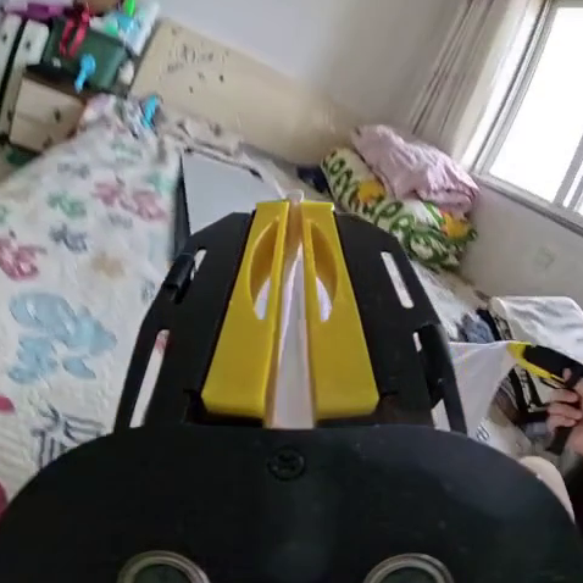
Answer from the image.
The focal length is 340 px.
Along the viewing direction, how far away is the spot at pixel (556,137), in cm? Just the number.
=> 218.3
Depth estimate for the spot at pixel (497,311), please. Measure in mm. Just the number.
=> 1277
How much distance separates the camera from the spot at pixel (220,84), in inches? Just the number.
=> 108.5
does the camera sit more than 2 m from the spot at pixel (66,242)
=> no
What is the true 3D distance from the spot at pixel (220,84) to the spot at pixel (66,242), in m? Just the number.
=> 2.650
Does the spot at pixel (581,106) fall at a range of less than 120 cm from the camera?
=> no
